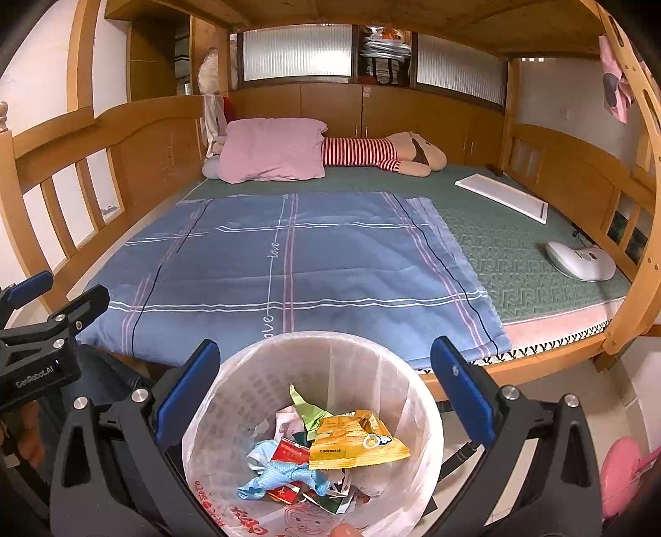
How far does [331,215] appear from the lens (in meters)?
0.764

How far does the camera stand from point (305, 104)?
1.350 meters

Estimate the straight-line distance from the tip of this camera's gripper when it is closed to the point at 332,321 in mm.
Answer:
311

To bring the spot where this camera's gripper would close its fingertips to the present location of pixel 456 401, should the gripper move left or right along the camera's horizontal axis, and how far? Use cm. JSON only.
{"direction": "right", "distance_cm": 5.1}

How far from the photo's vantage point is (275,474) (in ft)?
0.808

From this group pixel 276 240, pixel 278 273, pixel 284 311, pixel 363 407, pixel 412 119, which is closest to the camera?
pixel 363 407

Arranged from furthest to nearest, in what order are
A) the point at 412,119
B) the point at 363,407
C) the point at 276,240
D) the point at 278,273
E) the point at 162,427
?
the point at 412,119, the point at 276,240, the point at 278,273, the point at 363,407, the point at 162,427

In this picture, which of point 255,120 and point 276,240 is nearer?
point 276,240

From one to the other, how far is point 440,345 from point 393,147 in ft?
4.308

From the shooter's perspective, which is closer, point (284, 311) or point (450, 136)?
point (284, 311)

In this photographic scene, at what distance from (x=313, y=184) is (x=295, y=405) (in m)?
0.855

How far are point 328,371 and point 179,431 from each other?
0.283m

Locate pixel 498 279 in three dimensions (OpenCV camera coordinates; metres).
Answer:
(0.421, 0.025, 0.527)

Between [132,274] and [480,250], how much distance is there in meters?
0.947

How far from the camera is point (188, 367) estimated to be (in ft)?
0.280

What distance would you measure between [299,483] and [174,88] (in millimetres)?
3553

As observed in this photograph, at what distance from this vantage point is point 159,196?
828mm

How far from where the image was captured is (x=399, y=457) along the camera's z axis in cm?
21.7

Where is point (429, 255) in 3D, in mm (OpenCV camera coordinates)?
(252, -34, 597)

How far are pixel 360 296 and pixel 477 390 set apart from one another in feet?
1.357

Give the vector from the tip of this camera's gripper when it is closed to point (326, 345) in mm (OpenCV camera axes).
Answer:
(-2, 62, 187)

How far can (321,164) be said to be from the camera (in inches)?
43.79

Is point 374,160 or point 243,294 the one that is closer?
point 243,294

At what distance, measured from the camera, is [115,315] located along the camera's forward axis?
0.402 metres

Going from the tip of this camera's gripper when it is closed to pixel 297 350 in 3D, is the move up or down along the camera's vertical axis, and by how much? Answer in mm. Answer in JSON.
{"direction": "down", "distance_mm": 70}

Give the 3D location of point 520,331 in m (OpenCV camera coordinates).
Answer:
(0.397, 0.129, 0.400)

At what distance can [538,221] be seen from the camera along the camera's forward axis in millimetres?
836
